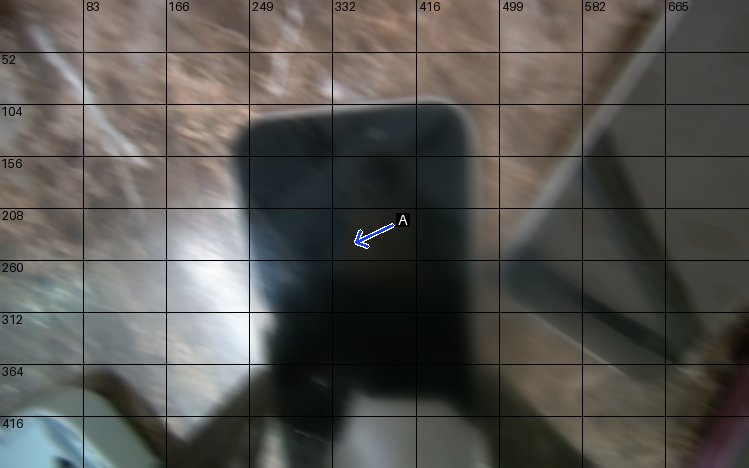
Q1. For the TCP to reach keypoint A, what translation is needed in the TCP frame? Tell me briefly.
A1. 0.5 centimeters to the left, 4.7 centimeters up and 1.1 centimeters forward, gripper frame.

